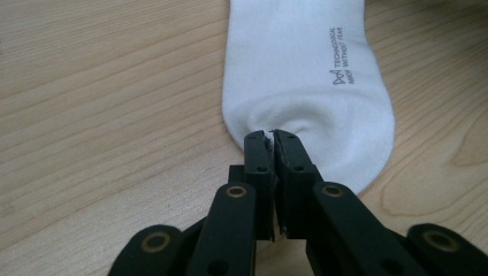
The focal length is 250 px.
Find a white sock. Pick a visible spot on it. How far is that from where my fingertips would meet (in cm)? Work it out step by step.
Where the fingertips would meet: pixel (265, 154), depth ≈ 11.4 cm
White sock: pixel (304, 86), depth ≈ 10.9 cm
Ahead = object depth − fingertip depth = 10.9 − 11.4 = -0.5 cm
Right of the fingertips ≈ 1.7 cm
Down from the fingertips ≈ -3.0 cm
Total distance = √(ahead² + right² + down²) = √((-0.5)² + 1.7² + (-3.0)²) = 3.5 cm
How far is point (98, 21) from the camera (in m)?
0.15
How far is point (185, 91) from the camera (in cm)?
12.9
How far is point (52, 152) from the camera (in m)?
0.12
